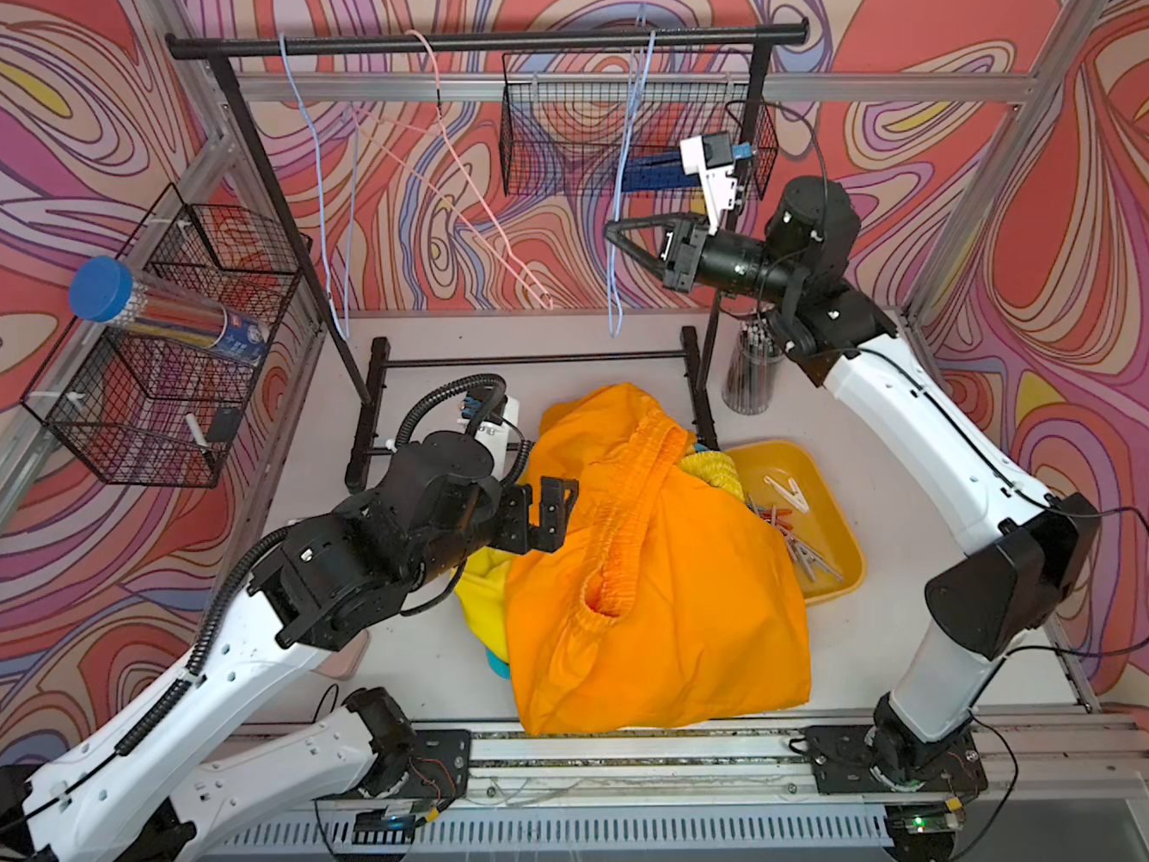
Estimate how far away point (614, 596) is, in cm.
71.8
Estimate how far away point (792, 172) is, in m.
1.034
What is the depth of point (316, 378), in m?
1.134
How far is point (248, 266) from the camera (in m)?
1.020
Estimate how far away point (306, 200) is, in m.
1.068
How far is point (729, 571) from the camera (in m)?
0.773
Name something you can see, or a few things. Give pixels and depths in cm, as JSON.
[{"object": "blue capped pencil tube", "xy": [242, 337], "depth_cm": 76.6}]
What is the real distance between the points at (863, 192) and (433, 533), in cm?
92.9
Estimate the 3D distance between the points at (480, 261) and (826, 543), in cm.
75.8
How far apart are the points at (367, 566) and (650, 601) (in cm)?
39.5
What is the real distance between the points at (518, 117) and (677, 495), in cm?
61.8
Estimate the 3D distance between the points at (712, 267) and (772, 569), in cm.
42.3
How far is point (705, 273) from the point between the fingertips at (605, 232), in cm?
11.2
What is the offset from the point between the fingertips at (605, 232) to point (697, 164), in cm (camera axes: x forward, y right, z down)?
-5.5, 8.4, -5.1
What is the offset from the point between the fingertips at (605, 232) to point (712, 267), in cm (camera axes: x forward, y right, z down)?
-3.8, 10.1, 4.1
